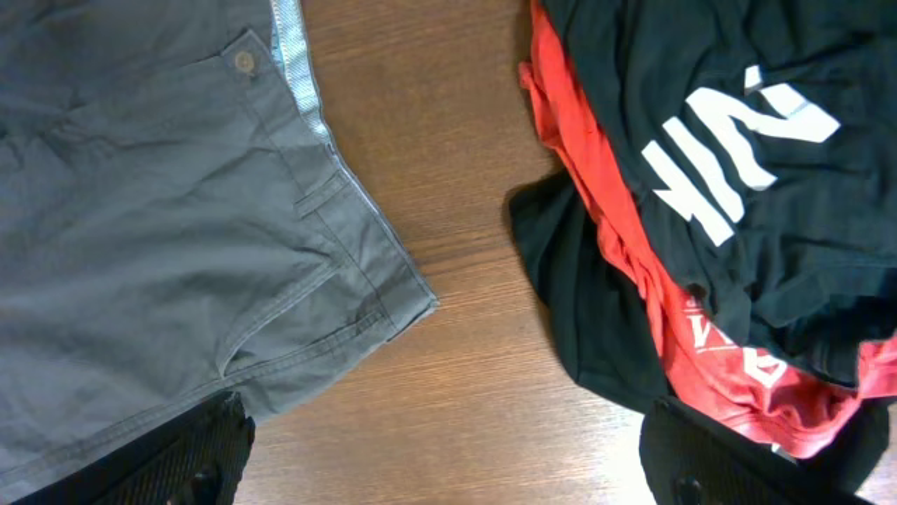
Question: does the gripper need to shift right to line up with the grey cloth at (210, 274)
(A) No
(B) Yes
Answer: (A) No

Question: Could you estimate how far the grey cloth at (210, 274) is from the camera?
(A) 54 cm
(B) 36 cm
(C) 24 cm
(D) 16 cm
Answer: (B) 36 cm

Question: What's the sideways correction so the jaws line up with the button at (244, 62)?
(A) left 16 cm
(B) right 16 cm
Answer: (A) left 16 cm

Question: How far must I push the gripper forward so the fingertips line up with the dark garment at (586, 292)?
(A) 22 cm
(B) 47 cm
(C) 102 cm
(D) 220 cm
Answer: (A) 22 cm

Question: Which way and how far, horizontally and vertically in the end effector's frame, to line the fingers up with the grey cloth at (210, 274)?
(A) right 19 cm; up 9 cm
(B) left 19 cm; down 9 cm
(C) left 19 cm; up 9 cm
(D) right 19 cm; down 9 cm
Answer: (B) left 19 cm; down 9 cm

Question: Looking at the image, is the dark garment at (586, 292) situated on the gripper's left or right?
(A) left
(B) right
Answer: (B) right

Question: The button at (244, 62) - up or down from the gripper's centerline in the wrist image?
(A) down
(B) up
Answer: (B) up

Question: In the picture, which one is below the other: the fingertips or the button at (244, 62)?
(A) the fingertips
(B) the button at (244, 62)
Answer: (A) the fingertips

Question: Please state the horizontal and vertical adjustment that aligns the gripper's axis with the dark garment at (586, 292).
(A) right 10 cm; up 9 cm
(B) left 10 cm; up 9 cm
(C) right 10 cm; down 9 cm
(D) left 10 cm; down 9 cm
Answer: (C) right 10 cm; down 9 cm

